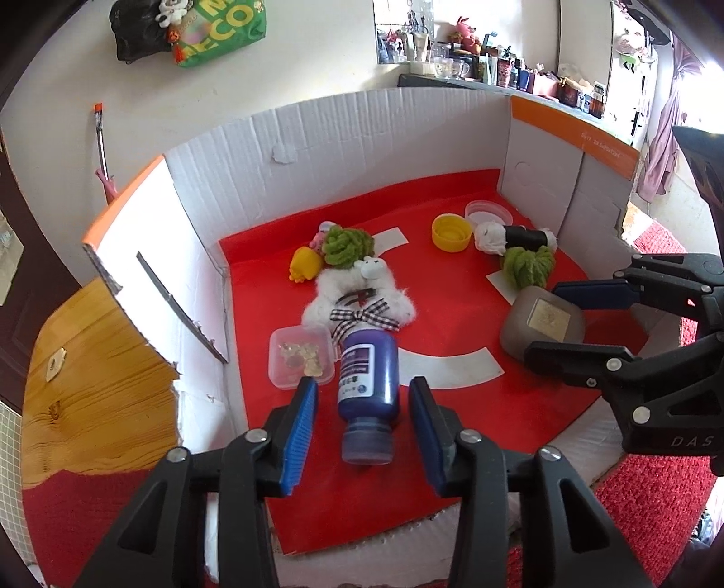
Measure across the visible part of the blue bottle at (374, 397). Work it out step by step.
Real size ≈ 2.5 cm
Edges: (338, 397), (398, 397)
Size in the image = 398 − 338 = 60 px
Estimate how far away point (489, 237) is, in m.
0.16
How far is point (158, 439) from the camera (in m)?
0.13
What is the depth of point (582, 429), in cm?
9.4
